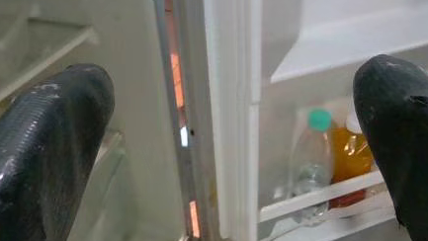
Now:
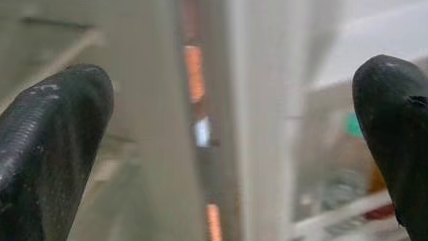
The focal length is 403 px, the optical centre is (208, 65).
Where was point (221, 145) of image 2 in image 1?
[198, 136]
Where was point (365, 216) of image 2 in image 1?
[328, 207]
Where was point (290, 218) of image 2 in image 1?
[257, 202]
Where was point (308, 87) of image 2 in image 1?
[269, 83]
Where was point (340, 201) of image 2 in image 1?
[305, 191]
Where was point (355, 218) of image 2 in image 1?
[319, 209]
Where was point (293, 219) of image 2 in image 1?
[260, 204]
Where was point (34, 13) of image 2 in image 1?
[37, 14]
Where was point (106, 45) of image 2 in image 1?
[99, 44]
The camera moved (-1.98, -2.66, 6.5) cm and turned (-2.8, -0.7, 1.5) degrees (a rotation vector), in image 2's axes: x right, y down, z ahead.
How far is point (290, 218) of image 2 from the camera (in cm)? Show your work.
Match in image 1: (257, 202)
Lens distortion: small
Without the rotation = (257, 202) rotated by (2.8, 0.7, -1.5) degrees = (264, 179)
Parallax in y = 179 − 218 = -39 px
Pixels from centre = 179 − 65 = 114 px
Depth = (focal length × move down − pixels from centre × move ahead) ÷ parallax = (403 × (-2.66) − 114 × 6.5) ÷ (-39) = (-1071.98 − 741) ÷ (-39) = -1812.98 ÷ (-39) = 46.5 cm
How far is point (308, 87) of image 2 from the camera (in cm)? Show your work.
Match in image 1: (269, 83)
Lens distortion: small
Without the rotation = (269, 83) rotated by (2.8, 0.7, -1.5) degrees = (274, 62)
Parallax in x = 274 − 308 = -34 px
Pixels from centre = 274 − 208 = 66 px
Depth = (focal length × move right − pixels from centre × move ahead) ÷ parallax = (403 × (-1.98) − 66 × 6.5) ÷ (-34) = (-797.94 − 429) ÷ (-34) = -1226.94 ÷ (-34) = 36.1 cm
